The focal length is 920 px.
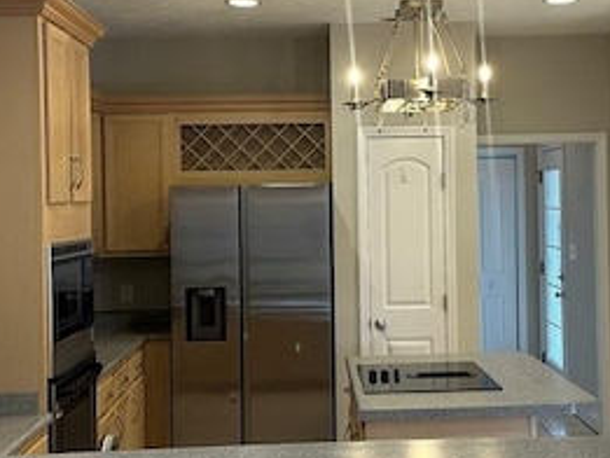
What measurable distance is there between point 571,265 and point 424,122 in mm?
2337

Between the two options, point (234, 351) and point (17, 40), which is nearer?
point (17, 40)

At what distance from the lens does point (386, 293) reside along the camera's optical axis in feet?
17.0

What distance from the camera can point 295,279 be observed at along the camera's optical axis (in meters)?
4.94

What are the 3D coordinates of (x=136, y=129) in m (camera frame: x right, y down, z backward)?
(-0.96, -0.57, -5.33)

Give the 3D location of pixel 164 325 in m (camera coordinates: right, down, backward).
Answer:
(-0.82, 0.57, -5.55)

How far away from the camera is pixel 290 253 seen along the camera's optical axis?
16.2 ft

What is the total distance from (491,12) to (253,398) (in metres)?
2.40

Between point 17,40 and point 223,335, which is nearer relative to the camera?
point 17,40

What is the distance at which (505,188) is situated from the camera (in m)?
8.25

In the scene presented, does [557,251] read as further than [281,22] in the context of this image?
Yes

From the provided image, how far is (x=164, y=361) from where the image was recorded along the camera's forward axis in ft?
16.8

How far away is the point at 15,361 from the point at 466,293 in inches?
104

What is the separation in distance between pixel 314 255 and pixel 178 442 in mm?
1237

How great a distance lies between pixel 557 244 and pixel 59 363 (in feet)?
15.9

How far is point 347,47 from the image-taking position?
16.9 ft

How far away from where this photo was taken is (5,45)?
3344 millimetres

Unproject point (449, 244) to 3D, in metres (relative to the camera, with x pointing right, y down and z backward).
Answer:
(0.82, 0.08, -5.16)

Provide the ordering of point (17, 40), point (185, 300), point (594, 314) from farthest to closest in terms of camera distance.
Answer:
1. point (594, 314)
2. point (185, 300)
3. point (17, 40)

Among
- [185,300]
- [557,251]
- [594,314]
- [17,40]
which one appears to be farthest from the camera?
[557,251]

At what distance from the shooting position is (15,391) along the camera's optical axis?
3338 mm

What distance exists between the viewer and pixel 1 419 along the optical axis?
328 centimetres

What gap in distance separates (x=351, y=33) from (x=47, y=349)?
102 inches
